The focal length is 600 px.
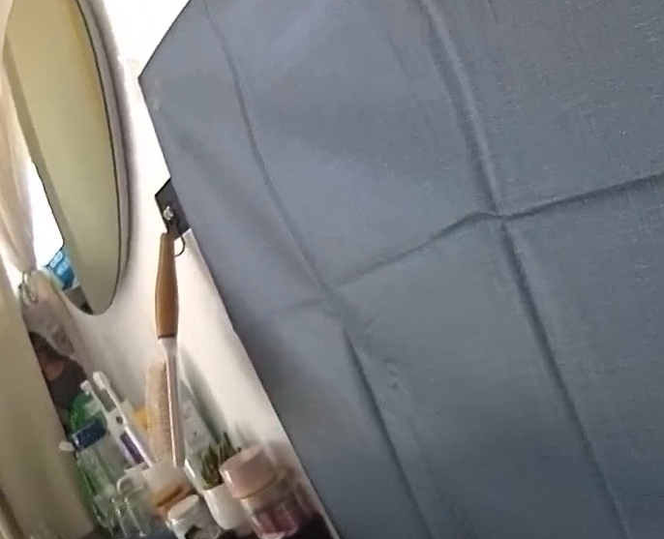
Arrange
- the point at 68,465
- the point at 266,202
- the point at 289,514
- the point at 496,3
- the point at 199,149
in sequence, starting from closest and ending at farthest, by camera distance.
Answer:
the point at 496,3
the point at 266,202
the point at 199,149
the point at 289,514
the point at 68,465

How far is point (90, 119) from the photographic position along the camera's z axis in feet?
2.482

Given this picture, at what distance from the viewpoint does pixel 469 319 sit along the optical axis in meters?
0.381

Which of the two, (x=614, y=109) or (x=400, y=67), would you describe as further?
(x=400, y=67)

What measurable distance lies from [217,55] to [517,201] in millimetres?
321

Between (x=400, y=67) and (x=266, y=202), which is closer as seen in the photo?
(x=400, y=67)

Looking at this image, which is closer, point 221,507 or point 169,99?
point 169,99

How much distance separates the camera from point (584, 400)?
328 mm

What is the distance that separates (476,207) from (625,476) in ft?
0.627

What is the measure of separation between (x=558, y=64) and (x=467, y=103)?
0.064m

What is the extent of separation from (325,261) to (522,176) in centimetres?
19.9

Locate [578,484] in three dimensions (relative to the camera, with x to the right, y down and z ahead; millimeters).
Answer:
(162, 139, 350)

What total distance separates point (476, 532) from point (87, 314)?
86.8 cm

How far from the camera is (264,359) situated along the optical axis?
0.614 metres

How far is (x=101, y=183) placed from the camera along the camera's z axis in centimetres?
79.9

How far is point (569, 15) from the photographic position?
0.893 ft

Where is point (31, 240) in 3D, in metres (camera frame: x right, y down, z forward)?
(-0.664, -0.102, 1.202)

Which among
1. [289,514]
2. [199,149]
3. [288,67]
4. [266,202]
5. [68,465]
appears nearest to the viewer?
[288,67]

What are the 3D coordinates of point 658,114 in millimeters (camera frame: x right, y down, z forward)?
(149, -83, 251)

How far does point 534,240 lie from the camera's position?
32.5 centimetres

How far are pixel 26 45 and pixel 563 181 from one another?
0.987 m

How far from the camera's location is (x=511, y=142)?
12.63 inches

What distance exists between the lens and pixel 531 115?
30.6 cm
